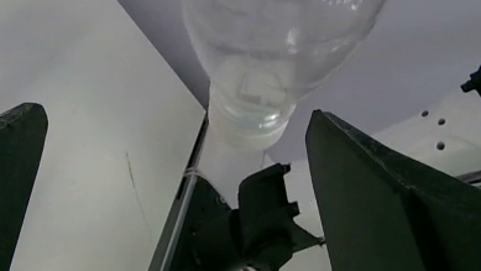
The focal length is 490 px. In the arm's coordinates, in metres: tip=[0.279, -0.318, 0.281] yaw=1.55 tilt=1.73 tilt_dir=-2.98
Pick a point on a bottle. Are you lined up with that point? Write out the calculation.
Bottle: at (273, 24)
Where the gripper would land if lowered straight down: (173, 119)
Error right in the image ≈ -0.011 m (as if seen from straight overhead; perspective puts the point's pixel right of the landing spot)
Error up in the image ≈ -0.004 m
Image right, in the arm's axes = (cos(yaw), sin(yaw)) = (cos(1.55), sin(1.55)) = (0.021, 1.000)
Image up, in the arm's axes = (-sin(yaw), cos(yaw)) = (-1.000, 0.021)
Move = error right * image right + error up * image up = -0.011 * (0.021, 1.000) + (-0.004) * (-1.000, 0.021) = (0.004, -0.011) m
Target = tip + move = (0.279, -0.318) + (0.004, -0.011) = (0.283, -0.329) m
Distance to move = sqrt(0.004^2 + (-0.011)^2) = 0.012 m
Lined up (within 0.02 m)? 0.012 < 0.02, so yes
